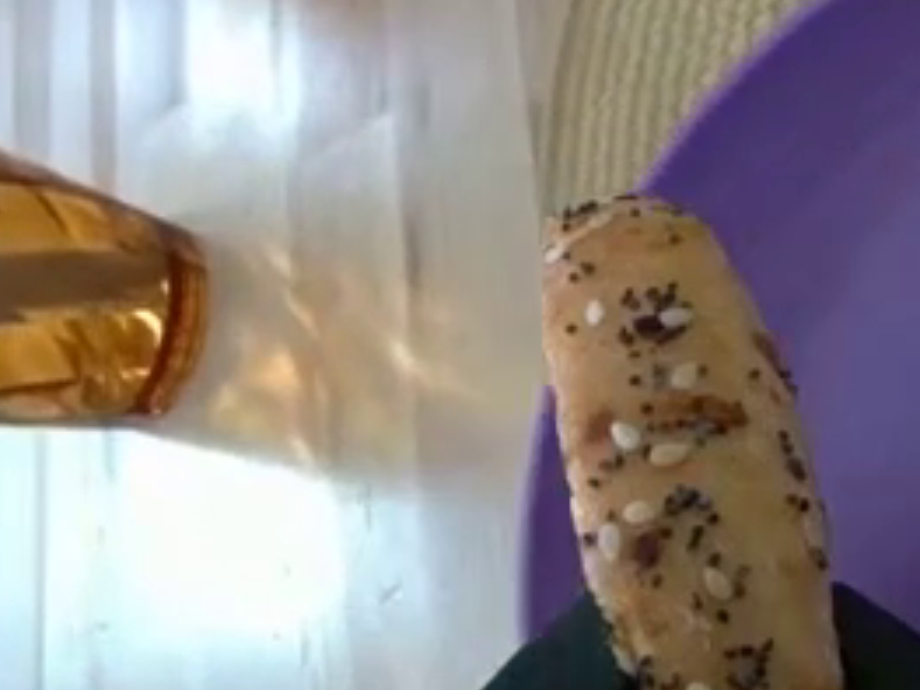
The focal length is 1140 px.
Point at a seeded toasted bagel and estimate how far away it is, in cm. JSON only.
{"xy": [701, 516], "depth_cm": 9.0}
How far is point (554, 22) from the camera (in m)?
0.26
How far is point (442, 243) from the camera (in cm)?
27.1
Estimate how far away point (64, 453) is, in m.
0.37
